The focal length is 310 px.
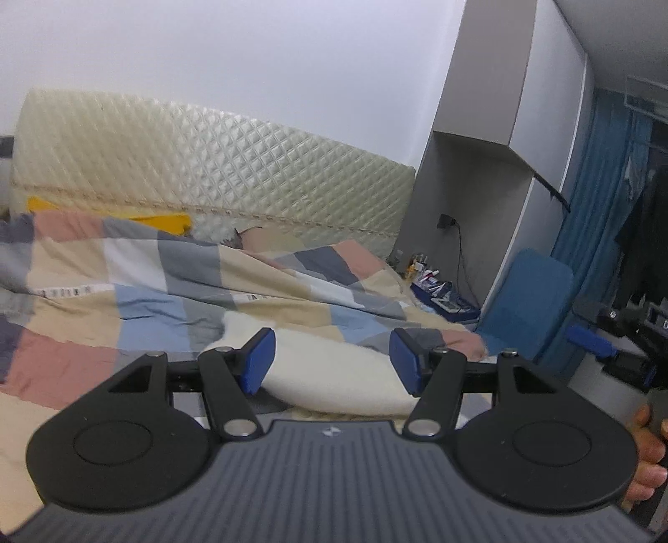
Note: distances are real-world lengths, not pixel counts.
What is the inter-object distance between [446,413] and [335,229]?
1.358 m

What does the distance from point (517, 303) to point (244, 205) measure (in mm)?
1374

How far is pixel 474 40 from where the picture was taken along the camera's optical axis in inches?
47.98

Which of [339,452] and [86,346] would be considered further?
[86,346]

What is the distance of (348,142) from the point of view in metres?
1.391

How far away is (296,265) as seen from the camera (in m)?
1.041

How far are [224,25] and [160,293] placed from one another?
1042mm

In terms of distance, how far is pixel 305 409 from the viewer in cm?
56.1

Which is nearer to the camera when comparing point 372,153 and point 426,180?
point 372,153

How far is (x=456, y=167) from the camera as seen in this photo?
1644 mm

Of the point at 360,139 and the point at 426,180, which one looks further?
the point at 426,180

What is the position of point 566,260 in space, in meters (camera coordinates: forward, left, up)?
(1.697, -1.581, 0.010)

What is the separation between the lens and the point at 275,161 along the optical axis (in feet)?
3.875

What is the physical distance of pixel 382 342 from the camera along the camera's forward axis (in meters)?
0.840

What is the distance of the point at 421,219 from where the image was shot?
168.2 cm

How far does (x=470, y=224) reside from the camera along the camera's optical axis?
1.655 meters

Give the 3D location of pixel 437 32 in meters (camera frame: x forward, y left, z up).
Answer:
(1.321, -0.575, 1.274)

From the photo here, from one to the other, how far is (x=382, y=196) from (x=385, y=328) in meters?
0.768

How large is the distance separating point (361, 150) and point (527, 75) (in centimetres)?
88.0

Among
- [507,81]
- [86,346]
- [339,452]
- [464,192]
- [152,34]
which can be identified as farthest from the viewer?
[464,192]

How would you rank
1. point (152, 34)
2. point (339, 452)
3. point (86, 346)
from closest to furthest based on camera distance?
point (339, 452)
point (86, 346)
point (152, 34)

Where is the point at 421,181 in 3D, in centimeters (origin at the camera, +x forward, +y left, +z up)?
(158.0, -46.2, 42.5)

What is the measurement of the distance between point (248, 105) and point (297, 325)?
34.82 inches
